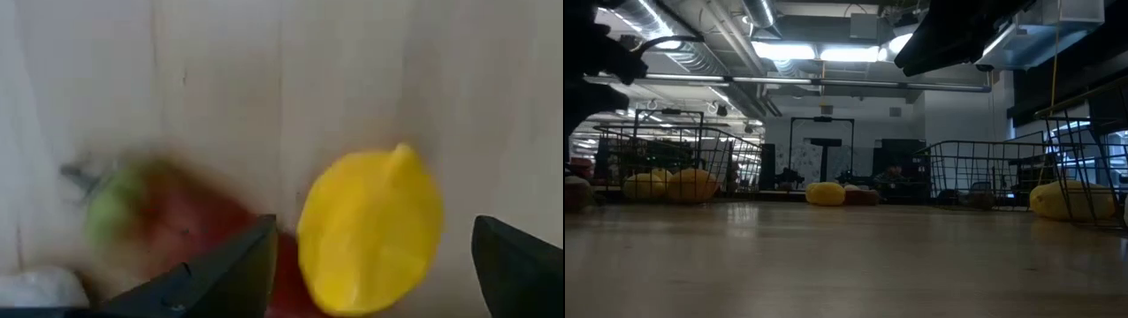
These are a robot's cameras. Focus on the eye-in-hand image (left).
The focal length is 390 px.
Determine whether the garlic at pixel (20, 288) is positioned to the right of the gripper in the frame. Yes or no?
No
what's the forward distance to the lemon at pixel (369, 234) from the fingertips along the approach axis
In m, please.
Approximately 0.016 metres
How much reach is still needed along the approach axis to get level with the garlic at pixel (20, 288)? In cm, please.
Approximately 3.2 centimetres
